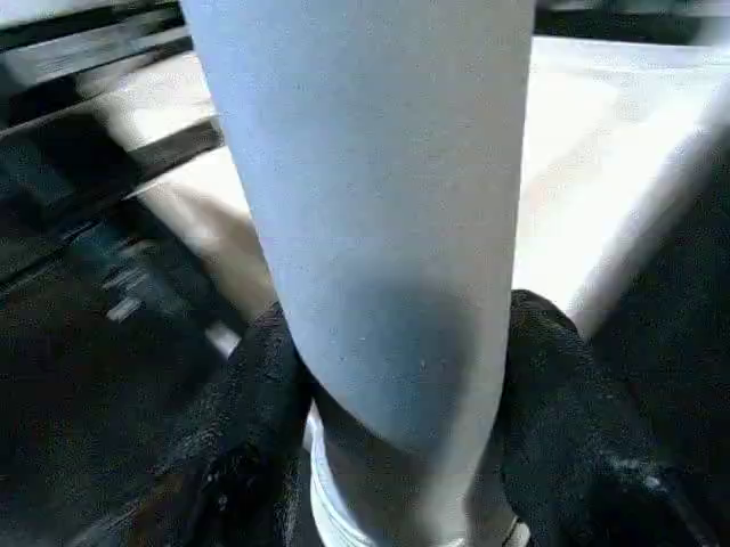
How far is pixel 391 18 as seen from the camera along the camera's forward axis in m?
0.042

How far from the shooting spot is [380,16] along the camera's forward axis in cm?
4.2

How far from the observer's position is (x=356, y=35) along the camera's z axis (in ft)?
0.138

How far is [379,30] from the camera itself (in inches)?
1.65

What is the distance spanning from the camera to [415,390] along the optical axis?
66 mm

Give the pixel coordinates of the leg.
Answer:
(365,228)

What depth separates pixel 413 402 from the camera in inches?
2.68
